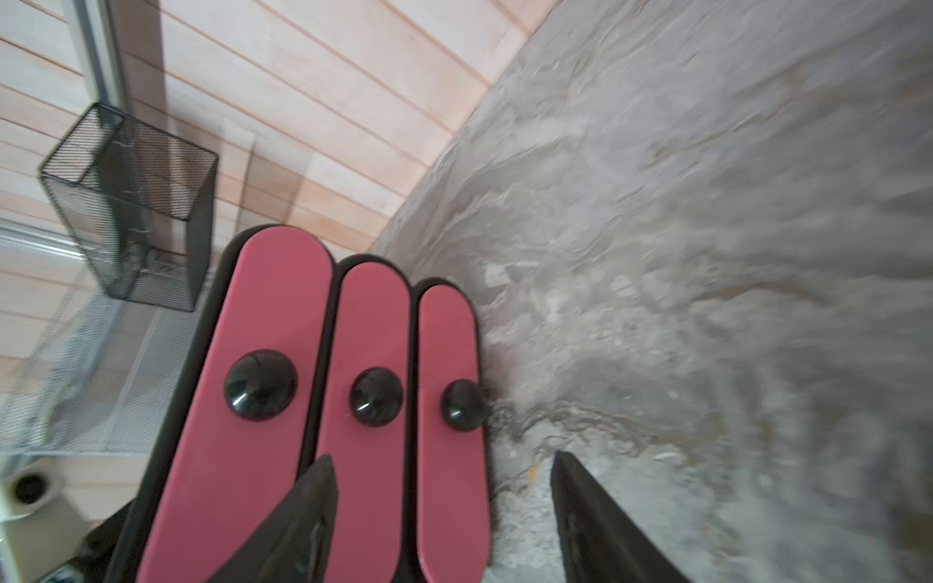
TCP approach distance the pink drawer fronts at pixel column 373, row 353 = 10.0cm
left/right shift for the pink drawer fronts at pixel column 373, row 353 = left: 4.7cm
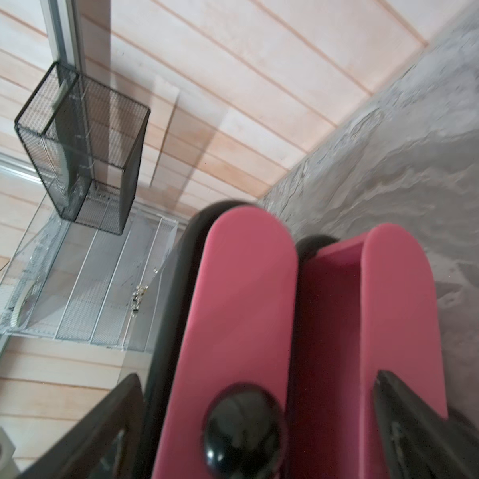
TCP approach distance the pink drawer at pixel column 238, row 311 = 3.1cm
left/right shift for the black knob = left: 0.6cm
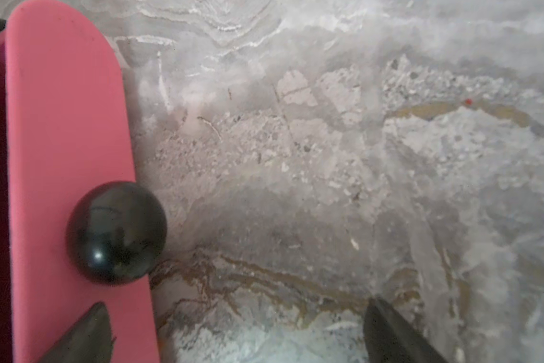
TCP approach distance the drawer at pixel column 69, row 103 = 4.7cm
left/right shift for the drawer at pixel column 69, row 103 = left: 6.4cm
